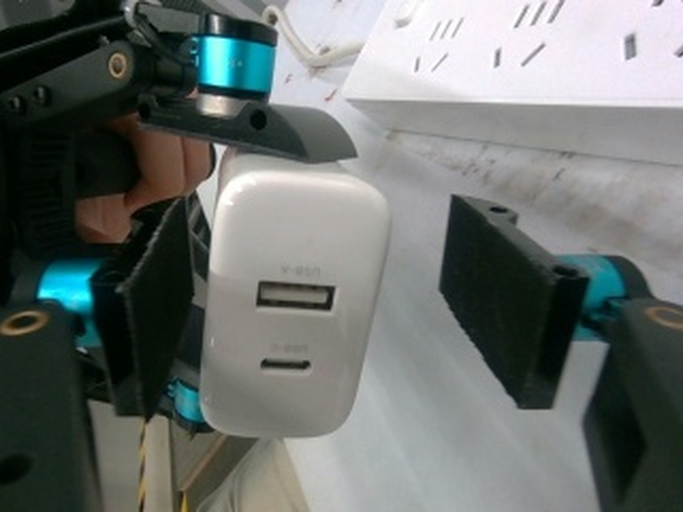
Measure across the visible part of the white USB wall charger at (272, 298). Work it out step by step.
Real size ≈ 2.4 cm
Edge pixels: (209, 290), (372, 311)
Apparent size = √((372 - 209)² + (311 - 290)²) = 164 px
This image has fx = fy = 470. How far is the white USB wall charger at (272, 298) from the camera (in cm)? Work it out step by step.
Depth = focal length · real size / apparent size = 470 · 2.4 / 164 = 6.9 cm
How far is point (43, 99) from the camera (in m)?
0.095
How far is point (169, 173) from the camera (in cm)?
17.4
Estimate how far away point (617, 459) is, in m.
0.069
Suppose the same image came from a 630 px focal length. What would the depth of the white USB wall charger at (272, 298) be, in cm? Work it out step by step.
Depth = focal length · real size / apparent size = 630 · 2.4 / 164 = 9.2 cm
